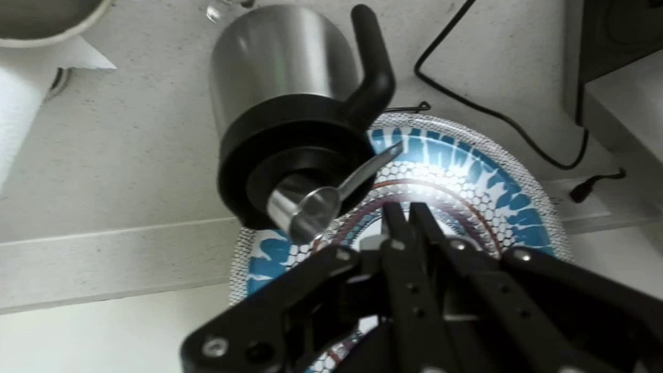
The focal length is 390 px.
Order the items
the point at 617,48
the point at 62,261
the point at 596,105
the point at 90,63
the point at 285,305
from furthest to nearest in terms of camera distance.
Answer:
the point at 62,261 → the point at 596,105 → the point at 617,48 → the point at 90,63 → the point at 285,305

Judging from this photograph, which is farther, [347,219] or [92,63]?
[347,219]

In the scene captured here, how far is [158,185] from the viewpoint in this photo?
20.90 inches

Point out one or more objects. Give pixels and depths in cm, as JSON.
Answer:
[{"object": "metal scoop", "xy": [315, 211], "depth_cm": 29.3}]

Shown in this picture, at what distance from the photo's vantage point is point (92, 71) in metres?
0.393

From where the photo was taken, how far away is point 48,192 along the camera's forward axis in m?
0.507

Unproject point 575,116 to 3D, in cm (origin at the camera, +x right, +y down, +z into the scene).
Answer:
(33.8, -9.7, 53.6)

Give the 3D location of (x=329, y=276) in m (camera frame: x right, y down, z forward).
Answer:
(0.000, 0.025, 0.109)

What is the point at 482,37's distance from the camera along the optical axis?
17.57 inches

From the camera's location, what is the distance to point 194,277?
63.7 cm

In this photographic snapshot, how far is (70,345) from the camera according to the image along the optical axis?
59.1 cm

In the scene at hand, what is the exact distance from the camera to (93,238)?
0.589 metres

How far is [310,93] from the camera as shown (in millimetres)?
298

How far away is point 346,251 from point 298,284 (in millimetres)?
22

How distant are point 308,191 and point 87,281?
1.679ft

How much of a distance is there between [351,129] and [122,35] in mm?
256

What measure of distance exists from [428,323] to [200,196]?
522mm

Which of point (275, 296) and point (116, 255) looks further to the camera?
point (116, 255)
